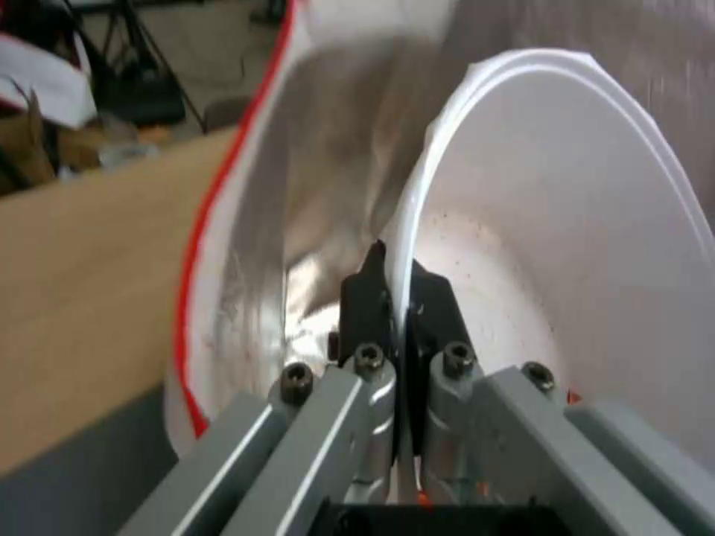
<question>Tell me: the surface at [611, 153] or the surface at [541, 279], which is nearer the camera?</question>
<answer>It looks like the surface at [611, 153] is nearer.</answer>
<question>Tell me: the surface at [234, 53] or the surface at [61, 411], which is nearer the camera?</question>
<answer>It looks like the surface at [61, 411] is nearer.</answer>
<question>Tell me: the surface at [644, 167] or the surface at [78, 482], which is nearer the camera?</question>
<answer>It looks like the surface at [644, 167] is nearer.</answer>
<question>Can you tell how far the surface at [74, 455] is from the camera? In inches, please.</question>
<answer>I'd say 12.2 inches.</answer>
